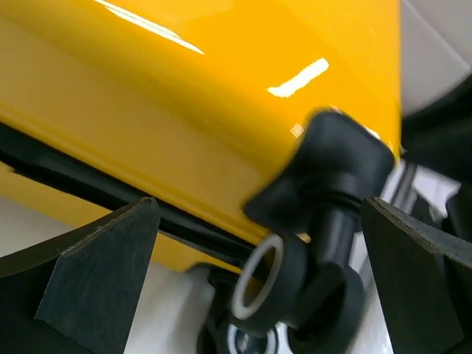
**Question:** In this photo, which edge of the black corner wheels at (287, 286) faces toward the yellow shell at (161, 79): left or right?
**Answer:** Left

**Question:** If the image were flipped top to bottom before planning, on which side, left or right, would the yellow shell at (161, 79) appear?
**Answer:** Left

